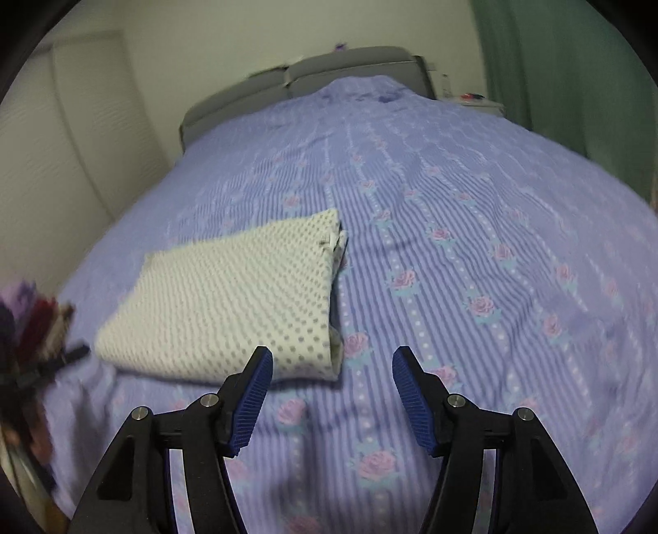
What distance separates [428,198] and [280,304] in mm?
199

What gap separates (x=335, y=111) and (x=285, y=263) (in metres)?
0.849

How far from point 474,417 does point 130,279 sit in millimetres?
467

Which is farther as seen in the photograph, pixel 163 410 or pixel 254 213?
pixel 254 213

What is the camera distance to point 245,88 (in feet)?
4.336

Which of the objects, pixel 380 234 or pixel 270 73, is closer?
pixel 380 234

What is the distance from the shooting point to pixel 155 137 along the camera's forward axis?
1621 millimetres

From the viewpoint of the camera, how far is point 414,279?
7.83 inches

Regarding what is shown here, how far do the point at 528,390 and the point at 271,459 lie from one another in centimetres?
17.3

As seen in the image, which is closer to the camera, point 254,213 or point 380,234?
point 380,234

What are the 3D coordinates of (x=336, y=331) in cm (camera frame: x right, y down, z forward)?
(0.3, 3.5, 18.3)

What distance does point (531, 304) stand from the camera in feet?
0.494

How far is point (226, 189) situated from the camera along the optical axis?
0.438 meters

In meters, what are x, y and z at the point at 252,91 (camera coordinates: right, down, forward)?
(-0.554, -1.328, 1.328)

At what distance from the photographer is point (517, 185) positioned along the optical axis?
0.799ft

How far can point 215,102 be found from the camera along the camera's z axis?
1.363 m

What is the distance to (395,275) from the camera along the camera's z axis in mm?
208

